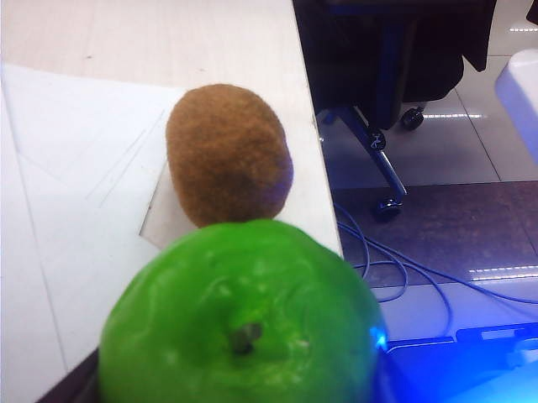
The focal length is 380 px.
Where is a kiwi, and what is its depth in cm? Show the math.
Pixel: (229, 154)
Endpoints: (168, 160), (285, 145)
Span in the image = √((285 - 168)² + (160 - 145)²) = 118 px
Actual span ≈ 4.6 cm
Depth = focal length · actual span / span in the image = 380 · 4.6 / 118 = 14.8 cm
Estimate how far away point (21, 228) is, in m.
0.17
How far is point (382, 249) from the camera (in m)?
1.01
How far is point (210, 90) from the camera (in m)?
0.16
